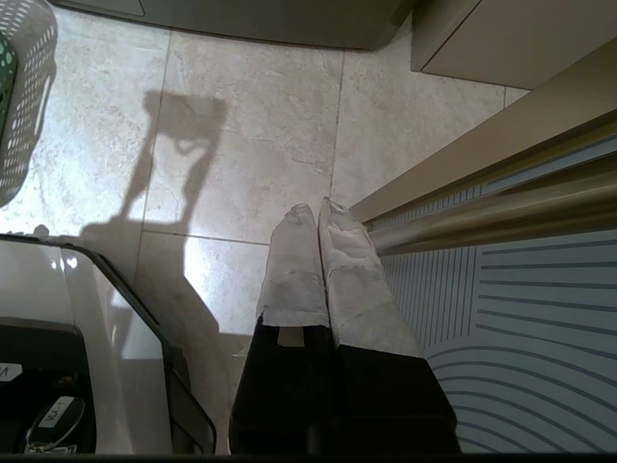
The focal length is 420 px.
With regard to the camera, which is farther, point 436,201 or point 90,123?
point 90,123

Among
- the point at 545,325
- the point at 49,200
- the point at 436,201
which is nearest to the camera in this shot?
the point at 545,325

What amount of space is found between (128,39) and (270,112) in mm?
297

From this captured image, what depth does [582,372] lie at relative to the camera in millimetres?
233

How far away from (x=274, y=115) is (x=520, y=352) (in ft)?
2.02

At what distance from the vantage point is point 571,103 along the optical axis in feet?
0.81

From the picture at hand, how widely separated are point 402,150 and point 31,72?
0.70 meters

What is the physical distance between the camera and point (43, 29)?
2.389 ft

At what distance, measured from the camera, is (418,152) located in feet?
2.66

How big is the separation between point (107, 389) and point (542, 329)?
44.8 cm

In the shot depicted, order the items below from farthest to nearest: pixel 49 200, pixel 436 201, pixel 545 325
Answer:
pixel 49 200, pixel 436 201, pixel 545 325

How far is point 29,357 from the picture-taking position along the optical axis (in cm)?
45.9

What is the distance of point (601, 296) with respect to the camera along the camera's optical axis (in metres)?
0.23

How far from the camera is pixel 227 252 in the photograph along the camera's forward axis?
744mm

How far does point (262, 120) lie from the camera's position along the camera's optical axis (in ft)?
2.54

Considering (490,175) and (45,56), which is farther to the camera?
(45,56)

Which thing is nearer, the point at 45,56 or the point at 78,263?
the point at 78,263

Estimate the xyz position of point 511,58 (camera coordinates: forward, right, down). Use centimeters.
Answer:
(74.4, 35.4, -30.2)

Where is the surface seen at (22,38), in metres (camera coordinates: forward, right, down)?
(0.721, -0.524, -0.353)

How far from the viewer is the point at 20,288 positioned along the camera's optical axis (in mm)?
460

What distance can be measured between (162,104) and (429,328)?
0.61m

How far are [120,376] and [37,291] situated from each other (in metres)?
0.14

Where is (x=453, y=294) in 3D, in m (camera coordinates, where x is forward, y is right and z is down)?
(0.380, 0.129, 0.056)
